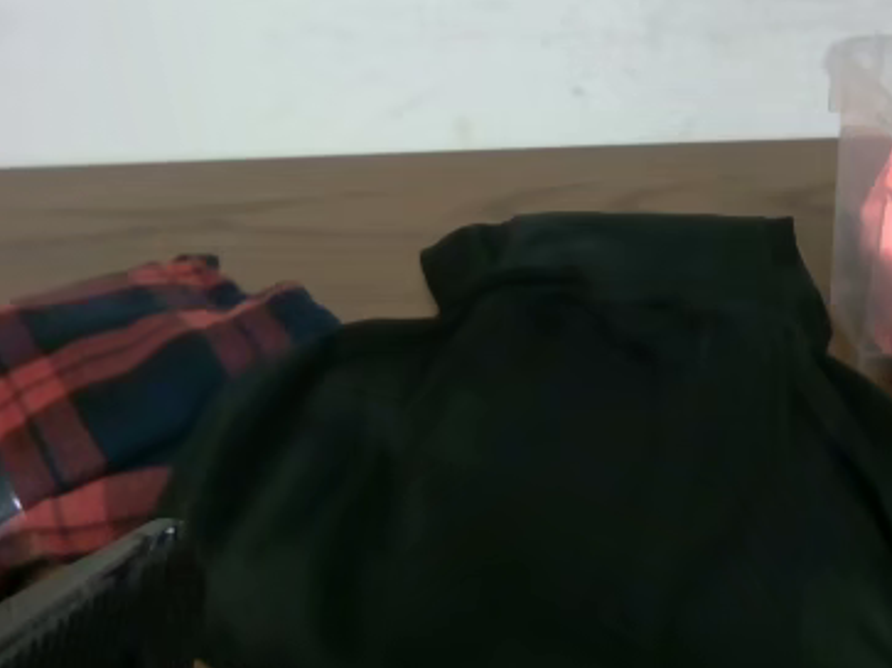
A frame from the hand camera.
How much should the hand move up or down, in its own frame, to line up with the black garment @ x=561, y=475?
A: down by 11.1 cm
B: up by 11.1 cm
A
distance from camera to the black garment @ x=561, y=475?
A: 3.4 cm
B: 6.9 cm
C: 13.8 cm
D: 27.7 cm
D
